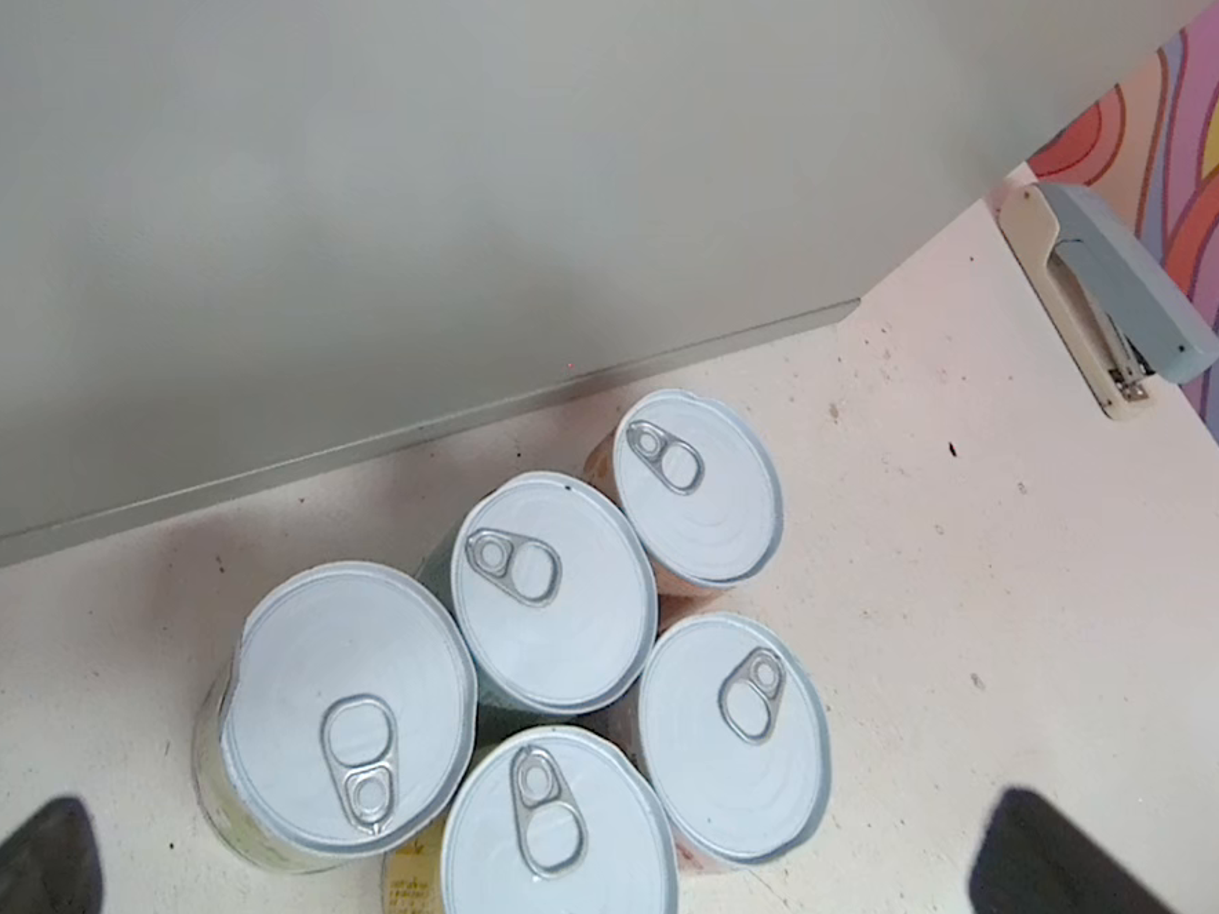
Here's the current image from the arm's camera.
the stapler at [1130, 327] length estimate (m): 0.13
